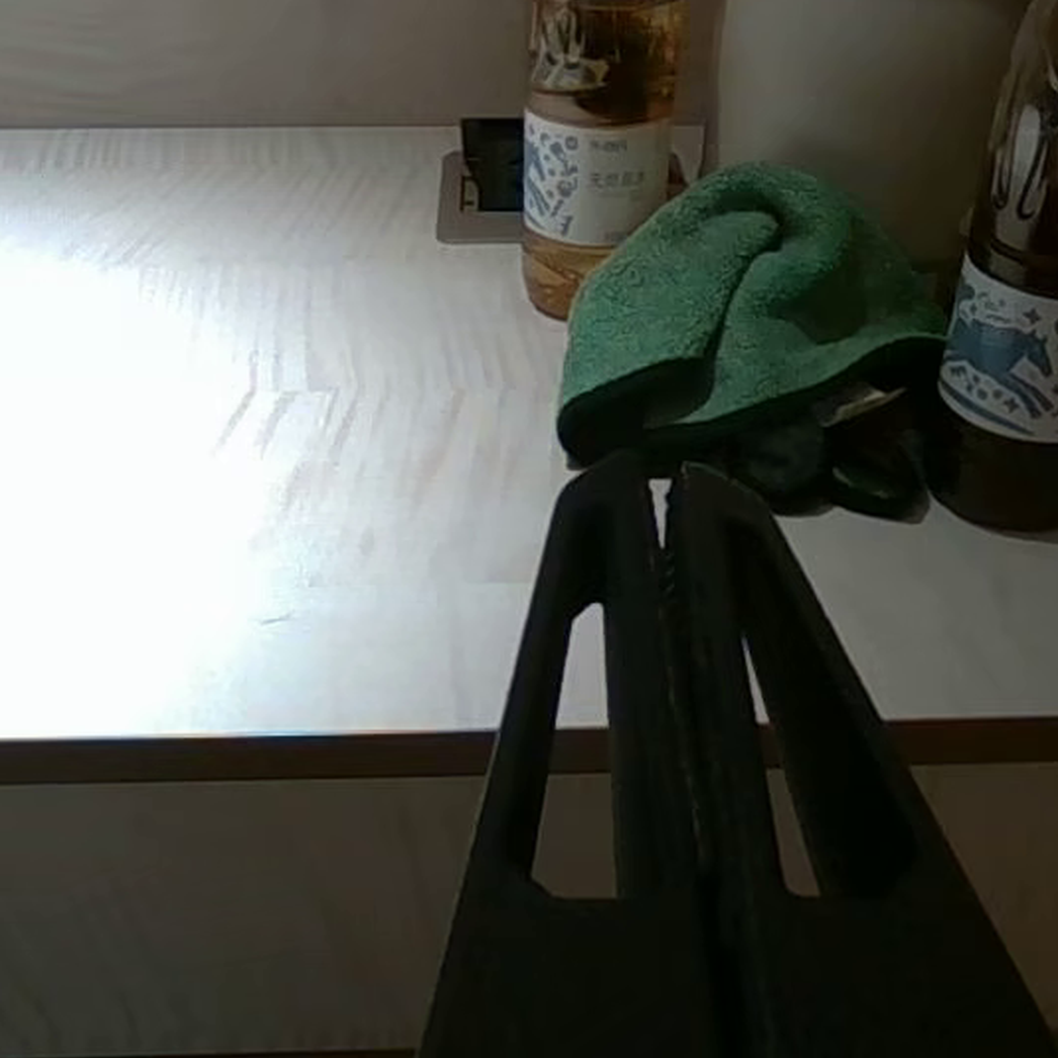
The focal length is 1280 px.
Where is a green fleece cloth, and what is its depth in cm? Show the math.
Pixel: (752, 305)
Edge pixels: (564, 363), (896, 247)
Apparent span = √((896 − 564)² + (363 − 247)²) = 352 px
Physical span ≈ 13.8 cm
Distance from the camera = focal length × physical span ÷ apparent span = 1280 × 13.8 ÷ 352 = 50.2 cm
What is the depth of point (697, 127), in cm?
56.7
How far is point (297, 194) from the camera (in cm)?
69.5
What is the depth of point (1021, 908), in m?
0.442
